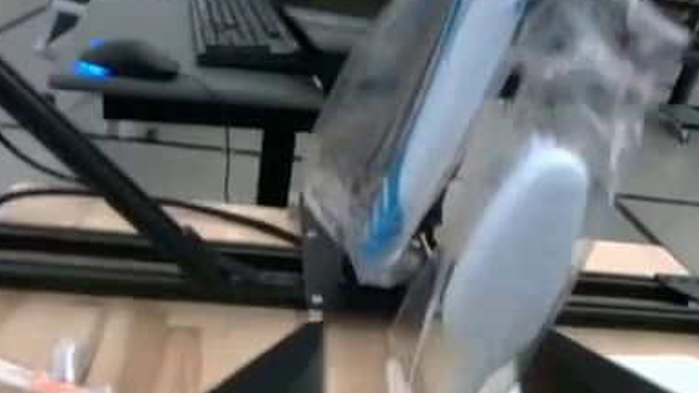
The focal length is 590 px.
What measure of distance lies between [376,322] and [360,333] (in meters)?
0.02

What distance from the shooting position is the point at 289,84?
87.3 centimetres

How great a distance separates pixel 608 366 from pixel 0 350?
454 mm

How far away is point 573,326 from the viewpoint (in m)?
0.56

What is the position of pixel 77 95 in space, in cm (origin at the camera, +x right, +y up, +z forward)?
(-34.4, 12.6, 77.3)

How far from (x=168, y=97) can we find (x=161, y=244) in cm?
36.7

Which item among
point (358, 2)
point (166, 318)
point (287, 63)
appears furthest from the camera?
point (287, 63)

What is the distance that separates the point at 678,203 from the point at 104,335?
11.549ft

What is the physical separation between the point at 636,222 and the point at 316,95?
8.686 feet

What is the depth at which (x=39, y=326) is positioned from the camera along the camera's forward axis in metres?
0.45

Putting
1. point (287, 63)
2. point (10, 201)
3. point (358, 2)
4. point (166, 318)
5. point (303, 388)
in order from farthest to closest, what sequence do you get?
point (287, 63) → point (10, 201) → point (166, 318) → point (358, 2) → point (303, 388)

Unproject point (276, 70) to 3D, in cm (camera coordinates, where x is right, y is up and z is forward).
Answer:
(-10.9, 18.7, 91.3)

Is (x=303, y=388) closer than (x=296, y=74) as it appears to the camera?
Yes

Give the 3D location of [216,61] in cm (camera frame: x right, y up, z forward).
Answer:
(-19.4, 19.6, 89.4)

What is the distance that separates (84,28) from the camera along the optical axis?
0.93 m

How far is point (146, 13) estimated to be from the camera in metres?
1.10

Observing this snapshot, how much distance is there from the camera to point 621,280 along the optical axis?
61.6cm

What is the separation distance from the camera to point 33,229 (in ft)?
1.75

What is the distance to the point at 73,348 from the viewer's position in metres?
0.43

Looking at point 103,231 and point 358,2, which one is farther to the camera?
point 103,231

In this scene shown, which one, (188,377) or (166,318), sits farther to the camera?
(166,318)

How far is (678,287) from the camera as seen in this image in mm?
613

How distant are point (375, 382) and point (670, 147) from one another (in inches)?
178.35
